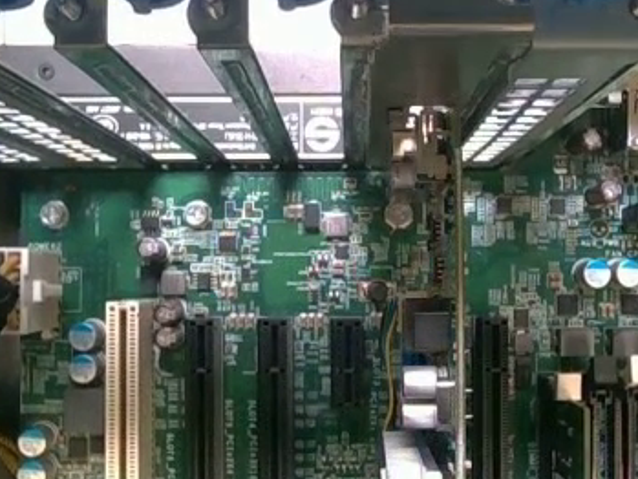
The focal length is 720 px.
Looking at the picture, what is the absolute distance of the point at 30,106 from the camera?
14.0 cm

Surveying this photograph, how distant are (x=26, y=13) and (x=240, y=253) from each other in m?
0.11

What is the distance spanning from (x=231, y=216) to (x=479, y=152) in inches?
2.94

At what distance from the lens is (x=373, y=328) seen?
20.9 centimetres

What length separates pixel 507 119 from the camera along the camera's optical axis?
0.15m

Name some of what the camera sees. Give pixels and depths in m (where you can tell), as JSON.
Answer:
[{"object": "green motherboard", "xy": [264, 236], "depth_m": 0.213}, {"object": "gpu", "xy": [425, 362]}]

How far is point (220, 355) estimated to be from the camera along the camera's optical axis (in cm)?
20.9

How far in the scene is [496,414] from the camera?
20.3 centimetres

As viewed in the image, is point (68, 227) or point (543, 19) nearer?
point (543, 19)

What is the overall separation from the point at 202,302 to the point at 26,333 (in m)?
0.05

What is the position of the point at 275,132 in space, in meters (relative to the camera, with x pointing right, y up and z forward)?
(-0.010, 0.025, 0.170)

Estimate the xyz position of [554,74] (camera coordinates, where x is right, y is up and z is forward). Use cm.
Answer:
(3.8, 2.6, 11.4)

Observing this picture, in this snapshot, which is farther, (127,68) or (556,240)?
(556,240)

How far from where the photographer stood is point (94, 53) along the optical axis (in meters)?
0.11

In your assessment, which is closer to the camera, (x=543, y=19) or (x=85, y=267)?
(x=543, y=19)

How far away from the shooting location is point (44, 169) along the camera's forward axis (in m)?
0.21

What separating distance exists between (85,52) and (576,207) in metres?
0.15

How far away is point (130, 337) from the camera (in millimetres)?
199
